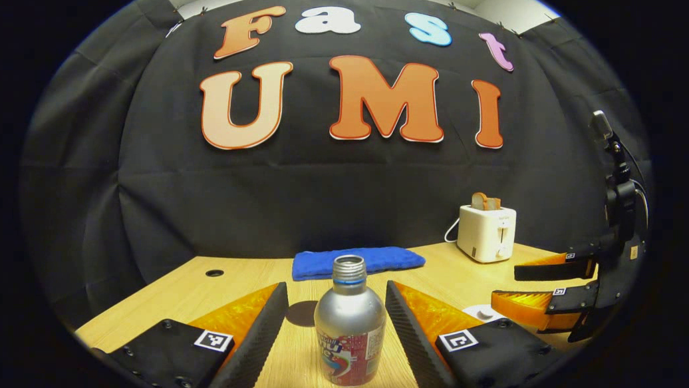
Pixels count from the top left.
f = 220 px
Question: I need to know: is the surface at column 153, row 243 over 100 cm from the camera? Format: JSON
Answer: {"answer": false}

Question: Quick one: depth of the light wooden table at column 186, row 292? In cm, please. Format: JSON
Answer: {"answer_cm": 31.1}

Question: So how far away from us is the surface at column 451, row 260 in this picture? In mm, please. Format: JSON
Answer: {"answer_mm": 488}

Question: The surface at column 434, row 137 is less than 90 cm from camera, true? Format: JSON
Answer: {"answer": true}

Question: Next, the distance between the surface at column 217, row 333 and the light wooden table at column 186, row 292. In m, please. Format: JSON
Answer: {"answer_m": 0.399}

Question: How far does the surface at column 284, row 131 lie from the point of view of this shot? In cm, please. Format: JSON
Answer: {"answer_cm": 51.3}

